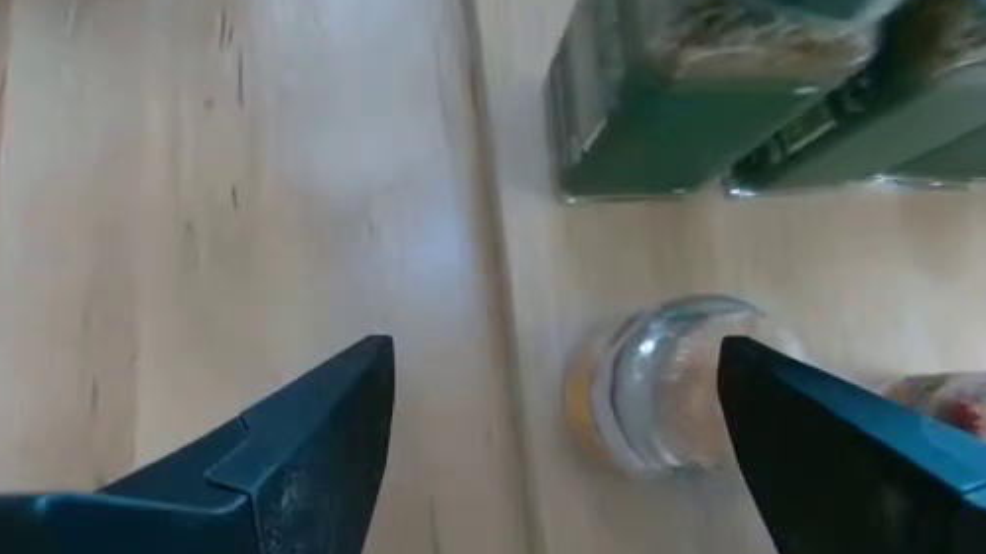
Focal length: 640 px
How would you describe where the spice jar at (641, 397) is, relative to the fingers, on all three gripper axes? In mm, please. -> right by 19 mm / down by 19 mm / forward by 18 mm
